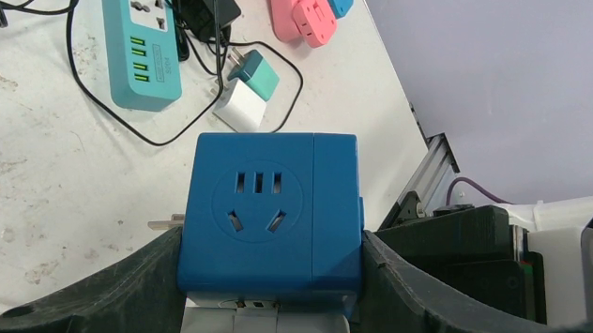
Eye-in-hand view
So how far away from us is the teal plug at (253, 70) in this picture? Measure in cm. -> 42.5 cm
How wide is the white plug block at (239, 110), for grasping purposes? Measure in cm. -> 4.8 cm
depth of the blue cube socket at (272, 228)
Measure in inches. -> 5.2 in
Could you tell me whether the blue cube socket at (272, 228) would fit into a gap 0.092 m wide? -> yes
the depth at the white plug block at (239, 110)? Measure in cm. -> 40.3 cm
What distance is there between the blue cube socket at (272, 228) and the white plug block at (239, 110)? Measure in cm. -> 29.0 cm
